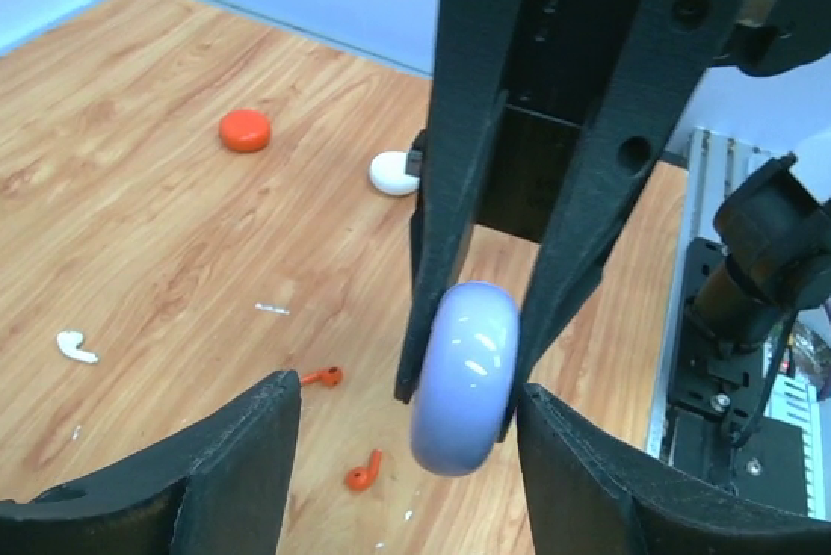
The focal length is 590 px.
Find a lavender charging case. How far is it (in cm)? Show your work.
Pixel: (463, 393)
Edges: (443, 475), (489, 283)
Span in pixels = sqrt((489 - 443)^2 + (475 - 283)^2) = 197 px
Real span ≈ 4.9 cm
Depth = focal length * real span / span in pixels = 590 * 4.9 / 197 = 14.7 cm
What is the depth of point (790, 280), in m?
0.393
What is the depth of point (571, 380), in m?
0.452
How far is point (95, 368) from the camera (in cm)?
40.5
